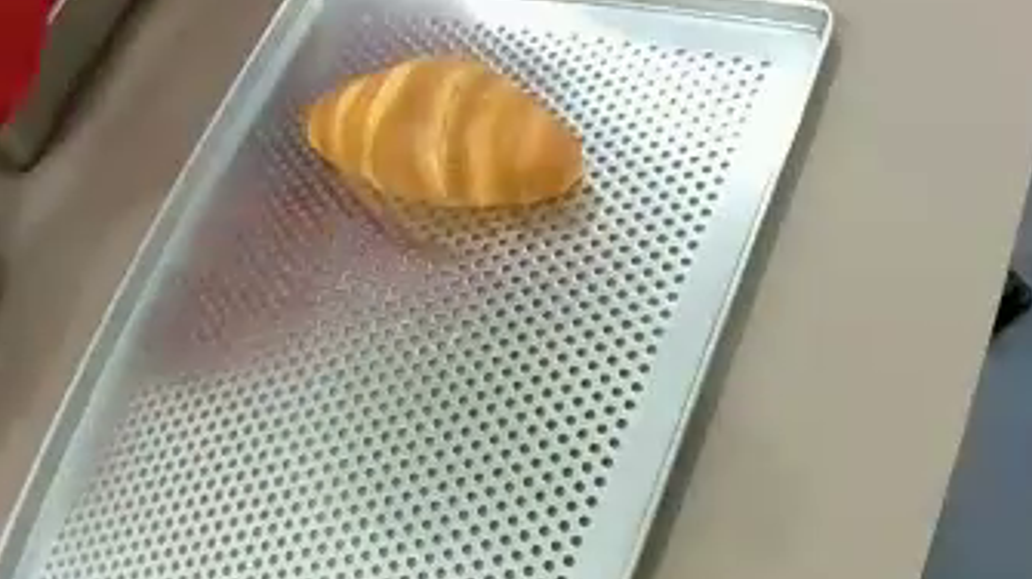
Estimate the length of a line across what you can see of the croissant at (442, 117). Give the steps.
Physical size ≈ 7.0 cm
Edge pixels: (442, 56), (442, 214)
Apparent size = 214 − 56 = 158 px
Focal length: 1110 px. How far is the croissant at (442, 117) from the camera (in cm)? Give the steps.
Distance = focal length × physical size / apparent size = 1110 × 7.0 / 158 = 49.2 cm
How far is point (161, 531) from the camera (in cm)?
46.0
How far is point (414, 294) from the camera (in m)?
0.48
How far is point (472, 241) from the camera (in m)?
0.48
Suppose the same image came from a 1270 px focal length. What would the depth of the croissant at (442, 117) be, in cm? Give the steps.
Distance = focal length × physical size / apparent size = 1270 × 7.0 / 158 = 56.3 cm
